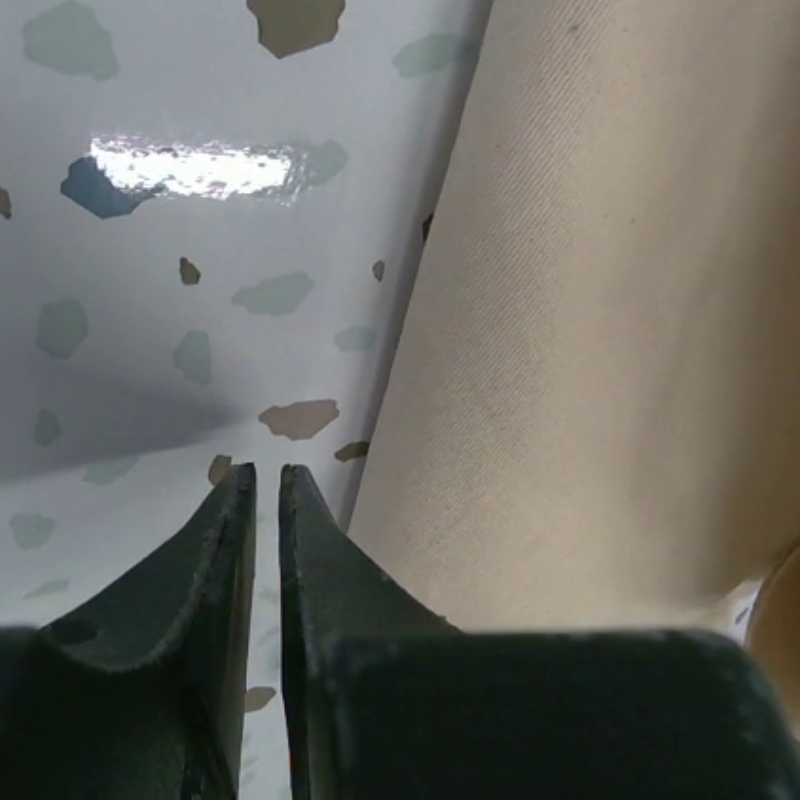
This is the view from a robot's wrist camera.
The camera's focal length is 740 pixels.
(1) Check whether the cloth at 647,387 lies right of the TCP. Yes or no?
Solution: Yes
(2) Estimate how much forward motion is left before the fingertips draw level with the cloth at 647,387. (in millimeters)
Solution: About 30 mm
